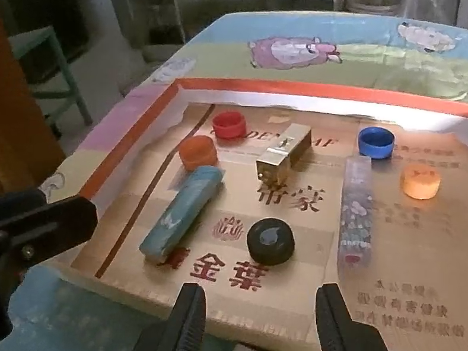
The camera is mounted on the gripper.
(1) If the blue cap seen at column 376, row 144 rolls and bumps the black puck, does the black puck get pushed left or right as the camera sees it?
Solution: left
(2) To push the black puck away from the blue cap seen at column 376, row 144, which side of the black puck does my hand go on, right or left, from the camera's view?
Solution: right
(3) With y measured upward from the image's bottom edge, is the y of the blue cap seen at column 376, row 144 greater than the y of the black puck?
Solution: yes
